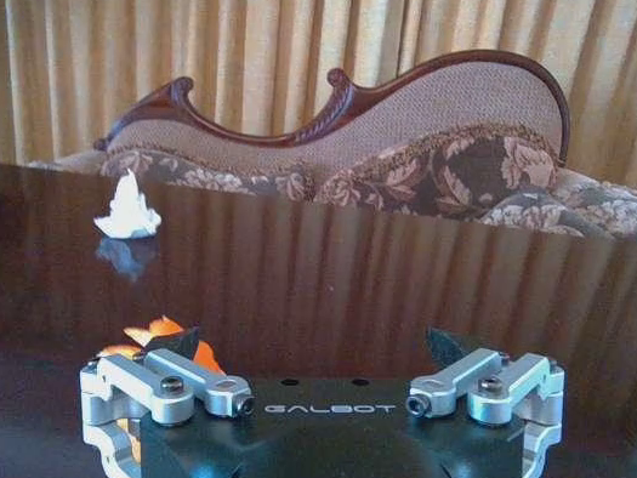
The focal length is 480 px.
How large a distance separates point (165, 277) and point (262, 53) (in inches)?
78.21

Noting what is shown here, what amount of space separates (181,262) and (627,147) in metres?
2.330

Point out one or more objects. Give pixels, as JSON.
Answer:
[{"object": "scrap", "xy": [158, 336]}]

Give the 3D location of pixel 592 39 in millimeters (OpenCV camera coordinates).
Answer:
(1156, -845, 2036)

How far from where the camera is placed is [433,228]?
0.506m

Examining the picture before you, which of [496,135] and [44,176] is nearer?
[44,176]

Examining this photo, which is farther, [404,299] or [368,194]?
[368,194]

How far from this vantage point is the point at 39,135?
2.320 metres

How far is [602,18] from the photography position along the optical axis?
2012 millimetres

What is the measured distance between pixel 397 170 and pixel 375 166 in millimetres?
70

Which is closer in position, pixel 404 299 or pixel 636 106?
pixel 404 299

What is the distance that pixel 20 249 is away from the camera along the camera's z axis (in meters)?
0.369

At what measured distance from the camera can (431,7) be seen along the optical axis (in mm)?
2042

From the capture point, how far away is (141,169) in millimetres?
1481

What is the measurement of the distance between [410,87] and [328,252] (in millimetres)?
1360

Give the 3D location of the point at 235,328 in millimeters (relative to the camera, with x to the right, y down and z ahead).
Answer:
(-52, 55, 295)

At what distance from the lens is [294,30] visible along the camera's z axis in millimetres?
2093

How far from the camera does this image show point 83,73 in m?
2.235
